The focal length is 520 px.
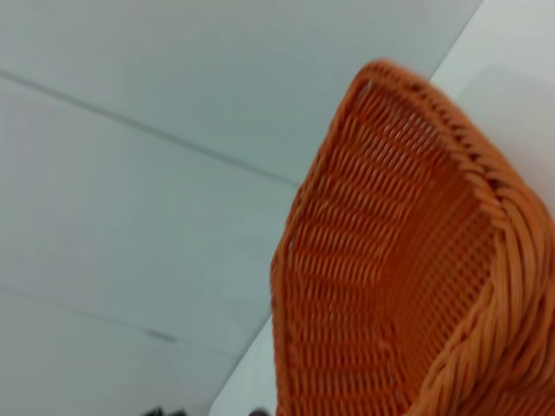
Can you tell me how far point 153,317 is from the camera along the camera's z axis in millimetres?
846

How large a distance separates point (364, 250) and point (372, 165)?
3.23 inches

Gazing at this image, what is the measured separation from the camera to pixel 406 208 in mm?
481

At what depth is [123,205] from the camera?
68.6 centimetres

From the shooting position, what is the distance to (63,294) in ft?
2.659

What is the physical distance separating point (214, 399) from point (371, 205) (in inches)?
26.44

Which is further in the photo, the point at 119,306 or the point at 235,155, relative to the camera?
the point at 119,306

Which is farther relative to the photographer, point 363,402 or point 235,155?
point 235,155

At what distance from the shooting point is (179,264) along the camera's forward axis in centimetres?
76.2

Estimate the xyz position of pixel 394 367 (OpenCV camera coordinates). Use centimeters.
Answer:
(9.5, 13.6, 45.4)

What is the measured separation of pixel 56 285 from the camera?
795mm

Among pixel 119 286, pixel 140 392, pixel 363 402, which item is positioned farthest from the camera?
pixel 140 392

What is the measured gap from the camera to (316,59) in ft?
1.752

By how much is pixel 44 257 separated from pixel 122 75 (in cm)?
33.8

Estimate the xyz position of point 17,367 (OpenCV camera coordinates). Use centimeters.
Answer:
(-47.0, 28.1, 93.9)

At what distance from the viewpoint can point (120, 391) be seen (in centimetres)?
99.6

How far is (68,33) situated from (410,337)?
0.433 m

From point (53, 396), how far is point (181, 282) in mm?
430

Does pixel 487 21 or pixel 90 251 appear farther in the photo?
pixel 90 251

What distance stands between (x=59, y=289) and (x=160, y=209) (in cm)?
24.5

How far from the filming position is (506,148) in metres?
0.423

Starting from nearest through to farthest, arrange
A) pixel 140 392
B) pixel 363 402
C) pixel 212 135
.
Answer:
pixel 363 402 < pixel 212 135 < pixel 140 392

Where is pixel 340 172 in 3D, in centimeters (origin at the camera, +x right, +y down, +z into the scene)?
(5.1, -3.2, 46.8)
